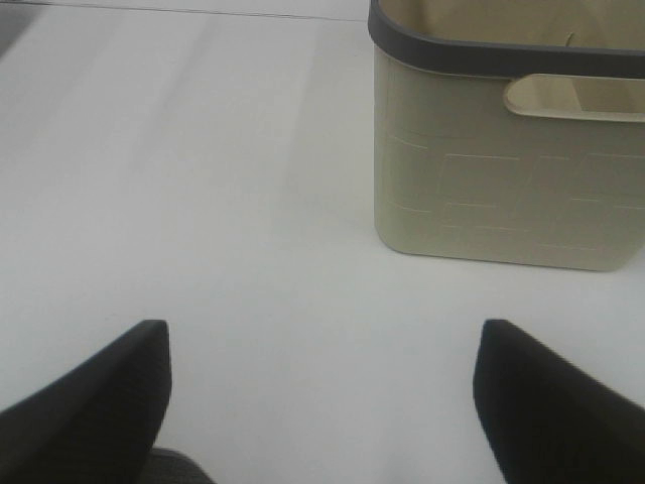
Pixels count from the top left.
Relative to the gripper, how far over to the left or right is the beige basket @ x=495, y=172? Answer: 0.120 m right
Compute the distance along the gripper's forward axis from the finger tips to the beige basket @ x=495, y=172. Answer: ~0.225 m
